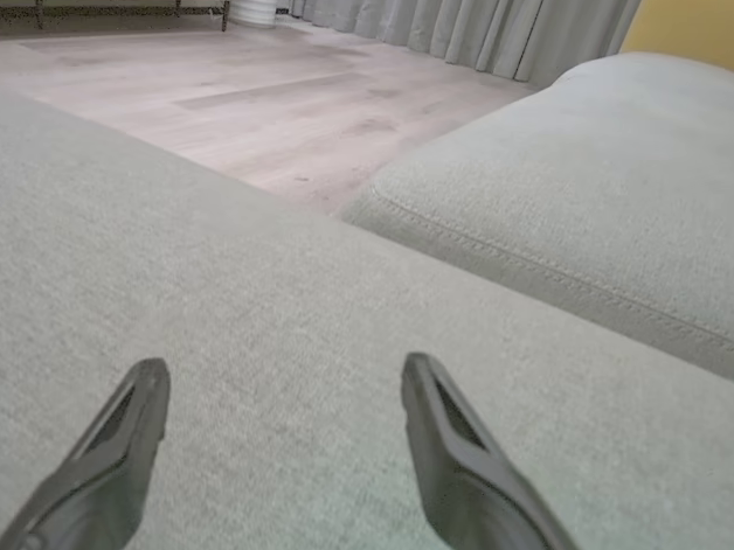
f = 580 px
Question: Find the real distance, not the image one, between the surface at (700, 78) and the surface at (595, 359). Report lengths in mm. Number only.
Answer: 1655

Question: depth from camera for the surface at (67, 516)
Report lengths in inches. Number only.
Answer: 2.6

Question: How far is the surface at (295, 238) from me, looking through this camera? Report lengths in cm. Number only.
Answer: 27.1

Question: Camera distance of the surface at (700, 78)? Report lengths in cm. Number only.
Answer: 162.6

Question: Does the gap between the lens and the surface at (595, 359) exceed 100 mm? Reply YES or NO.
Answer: YES.

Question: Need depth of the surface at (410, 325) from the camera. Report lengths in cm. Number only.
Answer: 22.1

